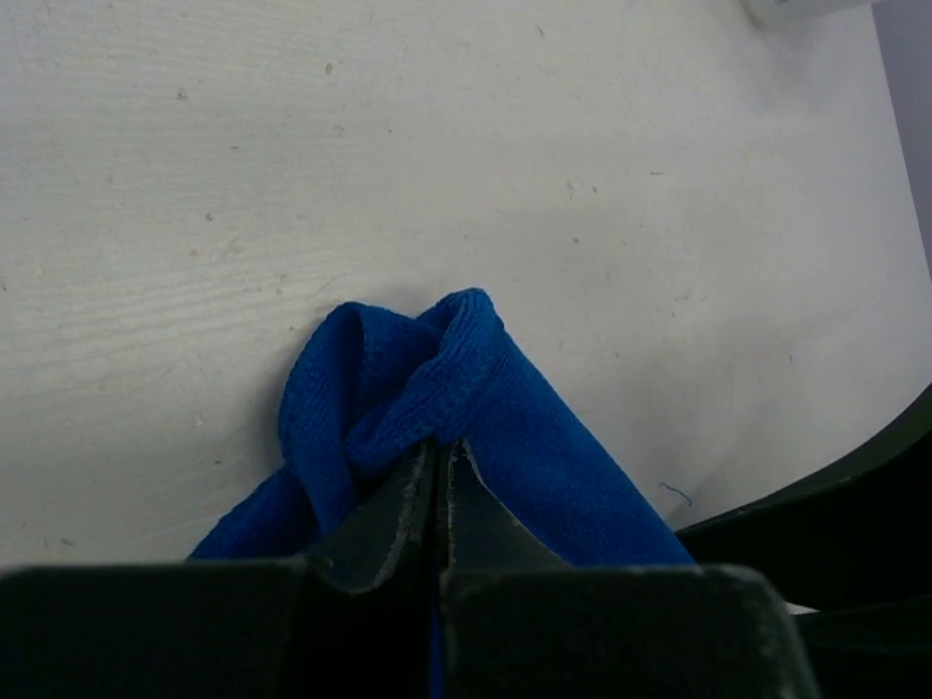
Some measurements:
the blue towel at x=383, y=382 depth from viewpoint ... 15 centimeters
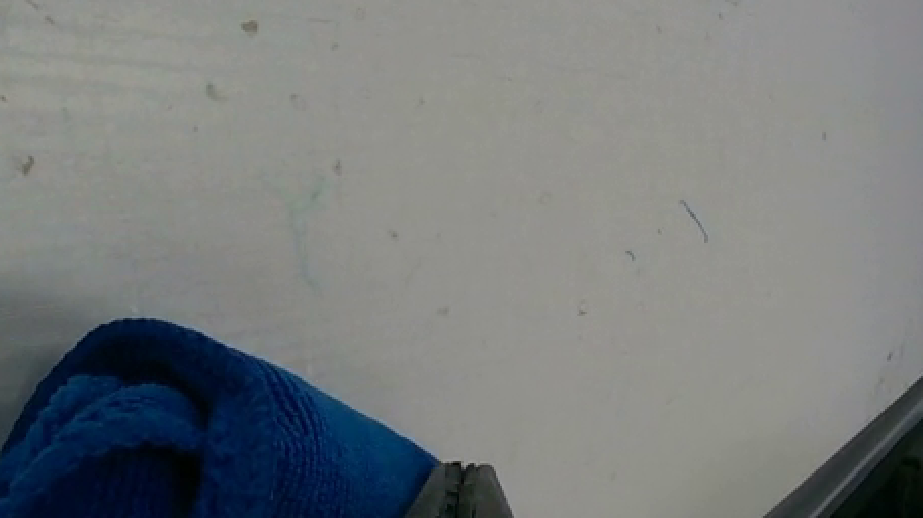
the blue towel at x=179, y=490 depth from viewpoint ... 10 centimeters
